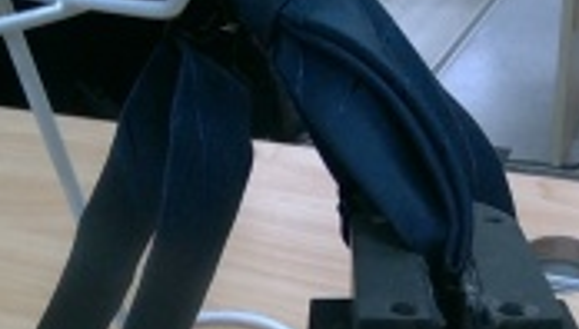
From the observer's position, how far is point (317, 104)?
0.10 metres

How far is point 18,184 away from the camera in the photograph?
1.777ft

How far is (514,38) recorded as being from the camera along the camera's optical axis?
2242 millimetres

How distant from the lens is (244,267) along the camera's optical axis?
1.367 ft

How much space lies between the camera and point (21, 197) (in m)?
0.52

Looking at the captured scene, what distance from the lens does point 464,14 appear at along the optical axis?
8.142ft

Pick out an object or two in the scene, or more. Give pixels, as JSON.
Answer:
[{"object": "navy bow tie", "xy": [367, 111]}]

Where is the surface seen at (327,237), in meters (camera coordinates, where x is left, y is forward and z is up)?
(-0.024, 0.429, -0.044)

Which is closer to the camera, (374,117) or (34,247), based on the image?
(374,117)

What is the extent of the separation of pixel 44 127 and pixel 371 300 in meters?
0.20

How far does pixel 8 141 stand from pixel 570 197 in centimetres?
43.2

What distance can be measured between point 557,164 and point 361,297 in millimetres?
1648

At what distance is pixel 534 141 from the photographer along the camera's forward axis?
172.1 centimetres

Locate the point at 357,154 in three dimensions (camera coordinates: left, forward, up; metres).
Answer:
(-0.009, 0.098, 0.001)

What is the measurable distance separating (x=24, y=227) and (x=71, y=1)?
326 mm

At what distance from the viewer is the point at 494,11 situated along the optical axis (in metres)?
2.46

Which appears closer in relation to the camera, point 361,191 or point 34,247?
point 361,191
